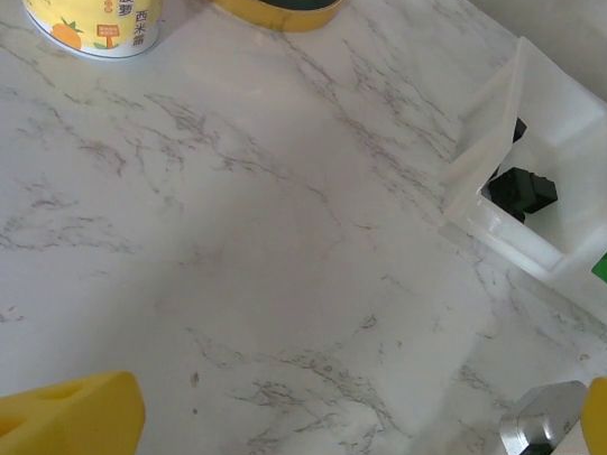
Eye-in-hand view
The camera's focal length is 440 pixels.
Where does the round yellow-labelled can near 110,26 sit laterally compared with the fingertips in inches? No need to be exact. It comes to 6 inches left.
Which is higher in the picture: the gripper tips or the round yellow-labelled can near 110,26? The round yellow-labelled can near 110,26 is higher in the picture.
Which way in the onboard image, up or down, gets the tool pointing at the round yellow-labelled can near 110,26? Looks like up.
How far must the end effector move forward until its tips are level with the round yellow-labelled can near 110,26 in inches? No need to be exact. About 8 inches along the axis.
